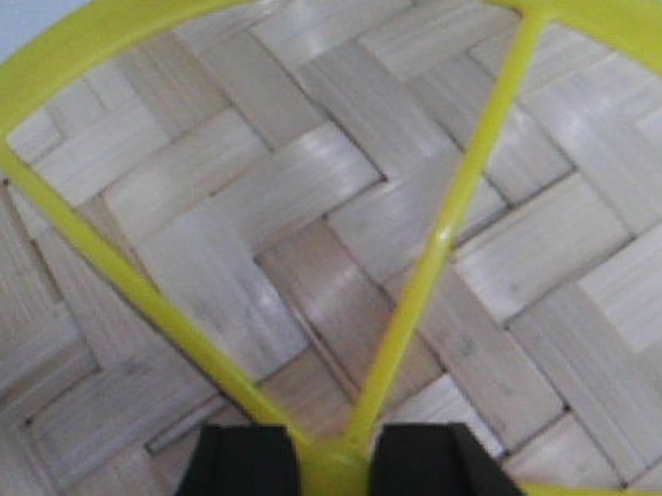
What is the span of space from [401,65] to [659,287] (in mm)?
61

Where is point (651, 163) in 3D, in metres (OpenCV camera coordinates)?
(0.058, -0.015, 0.145)

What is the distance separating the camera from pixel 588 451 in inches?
5.12

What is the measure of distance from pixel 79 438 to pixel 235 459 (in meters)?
0.045

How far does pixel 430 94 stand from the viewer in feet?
0.482

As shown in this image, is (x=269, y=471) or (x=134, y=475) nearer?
(x=269, y=471)

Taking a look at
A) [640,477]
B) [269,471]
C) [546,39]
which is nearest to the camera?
[269,471]

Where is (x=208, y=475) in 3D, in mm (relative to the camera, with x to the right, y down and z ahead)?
(-15, 28, 98)

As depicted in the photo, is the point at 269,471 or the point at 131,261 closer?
the point at 269,471

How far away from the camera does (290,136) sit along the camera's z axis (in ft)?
0.473

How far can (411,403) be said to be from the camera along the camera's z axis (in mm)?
133

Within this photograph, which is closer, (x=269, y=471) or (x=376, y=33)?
(x=269, y=471)

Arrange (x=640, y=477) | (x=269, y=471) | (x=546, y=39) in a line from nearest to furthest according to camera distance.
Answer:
(x=269, y=471), (x=640, y=477), (x=546, y=39)

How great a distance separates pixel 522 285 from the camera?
5.38 inches

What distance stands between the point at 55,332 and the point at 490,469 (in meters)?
0.080

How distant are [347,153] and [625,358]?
0.194ft

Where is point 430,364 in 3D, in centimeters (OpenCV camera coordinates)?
(1.7, 2.0, 13.5)

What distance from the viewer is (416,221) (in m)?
0.139

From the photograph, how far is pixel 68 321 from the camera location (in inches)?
5.47

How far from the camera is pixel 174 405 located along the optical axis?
0.134m

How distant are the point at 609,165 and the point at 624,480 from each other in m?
0.055

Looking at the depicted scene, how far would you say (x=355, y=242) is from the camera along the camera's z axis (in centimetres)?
13.8

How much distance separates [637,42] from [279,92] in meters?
0.068
